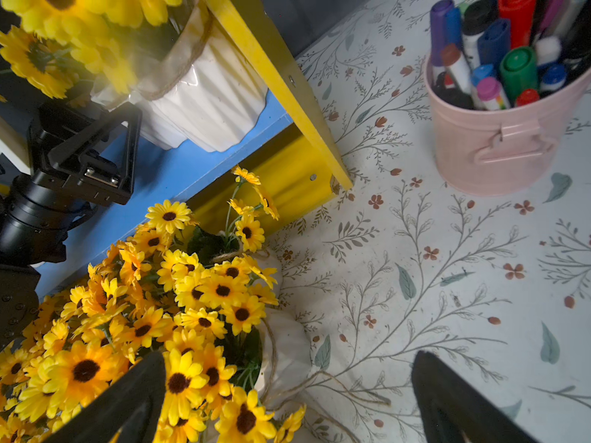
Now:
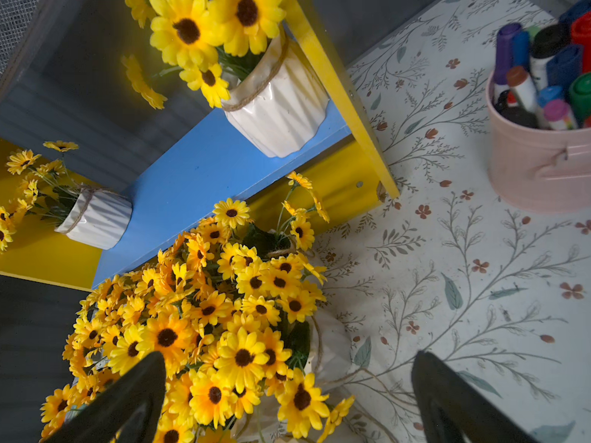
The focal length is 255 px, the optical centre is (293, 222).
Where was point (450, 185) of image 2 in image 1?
[400, 173]
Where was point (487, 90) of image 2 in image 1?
[426, 73]
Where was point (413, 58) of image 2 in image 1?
[360, 46]
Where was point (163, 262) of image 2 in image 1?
[93, 277]
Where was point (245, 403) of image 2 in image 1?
[188, 431]
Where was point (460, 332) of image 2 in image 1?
[415, 322]
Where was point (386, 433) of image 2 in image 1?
[348, 435]
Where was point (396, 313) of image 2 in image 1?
[353, 308]
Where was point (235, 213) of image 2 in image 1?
[173, 216]
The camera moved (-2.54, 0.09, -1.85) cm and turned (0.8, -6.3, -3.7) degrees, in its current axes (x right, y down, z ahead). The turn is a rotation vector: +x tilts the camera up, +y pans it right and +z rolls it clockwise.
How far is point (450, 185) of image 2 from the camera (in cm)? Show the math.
Same point in image 1: (400, 173)
Lens distortion: small
Without the rotation = (400, 173) rotated by (-0.8, 6.3, 3.7) degrees = (437, 182)
Shift in x = 437 - 450 = -13 px
Pixels from centre = 437 - 293 = 144 px
Depth = (focal length * move right - pixels from centre * move ahead) / shift = (255 * (-2.54) - 144 * (-1.85)) / (-13) = (-647.7 - (-266.4)) / (-13) = -381.3 / (-13) = 29.3 cm
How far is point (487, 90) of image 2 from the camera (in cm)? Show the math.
Same point in image 1: (426, 73)
Lens distortion: small, but non-square pixels can throw off triangulation
Depth ~ 19.7 cm
